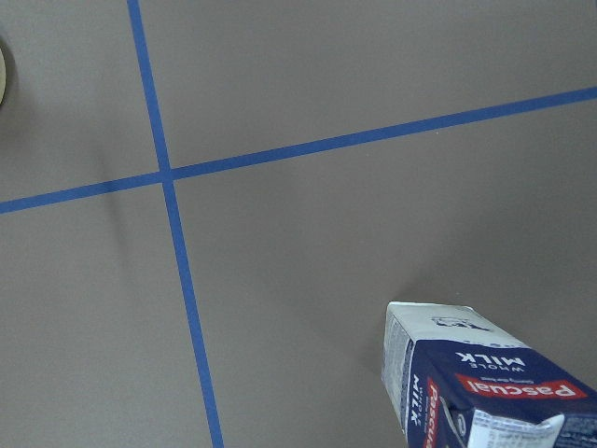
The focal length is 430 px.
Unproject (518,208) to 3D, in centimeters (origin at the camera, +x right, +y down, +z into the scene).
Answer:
(19.0, -1.6, 37.6)

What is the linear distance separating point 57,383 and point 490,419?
1.232 ft

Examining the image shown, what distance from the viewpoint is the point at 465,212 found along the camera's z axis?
37.8cm

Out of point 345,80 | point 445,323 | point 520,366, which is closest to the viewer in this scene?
point 520,366

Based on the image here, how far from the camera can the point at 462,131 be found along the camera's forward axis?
37.6cm

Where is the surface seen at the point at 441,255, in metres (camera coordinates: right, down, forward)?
(0.125, 0.025, 0.380)

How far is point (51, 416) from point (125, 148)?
25.5 centimetres

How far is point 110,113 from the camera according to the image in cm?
38.7

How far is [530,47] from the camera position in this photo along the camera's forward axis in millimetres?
372

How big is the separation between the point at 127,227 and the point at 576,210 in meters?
0.395

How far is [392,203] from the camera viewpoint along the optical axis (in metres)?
0.380

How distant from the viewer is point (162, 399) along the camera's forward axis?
1.288 feet

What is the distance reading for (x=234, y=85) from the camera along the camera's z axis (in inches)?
15.04

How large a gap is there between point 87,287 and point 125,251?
49 millimetres

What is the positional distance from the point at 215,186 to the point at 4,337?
241 millimetres

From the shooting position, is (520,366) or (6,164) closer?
(520,366)

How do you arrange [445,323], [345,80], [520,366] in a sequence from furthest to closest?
[345,80] > [445,323] > [520,366]

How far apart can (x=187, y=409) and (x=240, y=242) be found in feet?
0.522

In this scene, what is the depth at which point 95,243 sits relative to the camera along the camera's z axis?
39.1cm

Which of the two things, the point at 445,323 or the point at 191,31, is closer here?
the point at 445,323

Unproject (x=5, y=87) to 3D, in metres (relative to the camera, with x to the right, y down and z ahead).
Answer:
(-0.265, -0.125, 0.388)

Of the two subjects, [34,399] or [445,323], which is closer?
[445,323]

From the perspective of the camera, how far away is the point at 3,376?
398 millimetres
